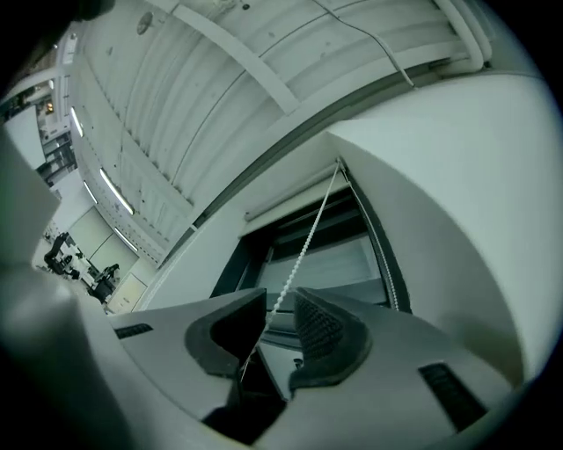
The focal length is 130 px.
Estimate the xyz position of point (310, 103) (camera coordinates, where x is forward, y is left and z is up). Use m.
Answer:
(0.571, -0.175, 0.656)

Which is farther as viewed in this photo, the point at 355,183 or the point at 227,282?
the point at 227,282

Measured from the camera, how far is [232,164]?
92.7cm

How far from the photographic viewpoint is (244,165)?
35.93 inches

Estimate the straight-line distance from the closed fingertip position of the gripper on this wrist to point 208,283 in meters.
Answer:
0.691

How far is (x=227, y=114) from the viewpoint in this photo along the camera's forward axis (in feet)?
2.810

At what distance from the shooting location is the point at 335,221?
32.41 inches

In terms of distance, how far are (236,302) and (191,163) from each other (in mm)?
1621

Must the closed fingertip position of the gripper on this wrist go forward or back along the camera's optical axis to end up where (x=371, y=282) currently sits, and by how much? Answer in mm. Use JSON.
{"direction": "forward", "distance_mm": 157}

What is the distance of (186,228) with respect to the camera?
1.675 metres

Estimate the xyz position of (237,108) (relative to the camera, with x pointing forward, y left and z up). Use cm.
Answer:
(81.9, 32.5, 89.2)

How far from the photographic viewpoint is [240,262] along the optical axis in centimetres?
83.1

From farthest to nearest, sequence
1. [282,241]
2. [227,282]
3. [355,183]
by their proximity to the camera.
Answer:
[282,241] > [227,282] > [355,183]

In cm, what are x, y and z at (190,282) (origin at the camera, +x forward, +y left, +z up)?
(56.0, 44.0, -29.6)

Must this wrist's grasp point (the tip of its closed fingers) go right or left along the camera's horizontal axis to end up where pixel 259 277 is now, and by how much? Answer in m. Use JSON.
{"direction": "left", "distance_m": 0.131}

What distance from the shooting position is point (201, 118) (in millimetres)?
893

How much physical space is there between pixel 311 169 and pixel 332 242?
17.48 inches

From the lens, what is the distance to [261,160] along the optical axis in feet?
3.432

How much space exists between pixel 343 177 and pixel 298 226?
459mm

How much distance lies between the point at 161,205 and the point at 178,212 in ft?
2.520

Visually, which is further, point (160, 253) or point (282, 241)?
point (160, 253)

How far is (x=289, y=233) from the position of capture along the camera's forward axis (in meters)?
0.993

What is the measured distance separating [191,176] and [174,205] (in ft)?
1.527

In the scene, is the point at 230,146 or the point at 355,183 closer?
the point at 355,183

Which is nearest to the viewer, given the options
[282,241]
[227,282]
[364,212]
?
[364,212]

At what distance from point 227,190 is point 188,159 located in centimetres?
58.5

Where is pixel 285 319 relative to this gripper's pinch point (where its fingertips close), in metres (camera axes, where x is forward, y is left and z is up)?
(0.200, -0.024, -0.202)
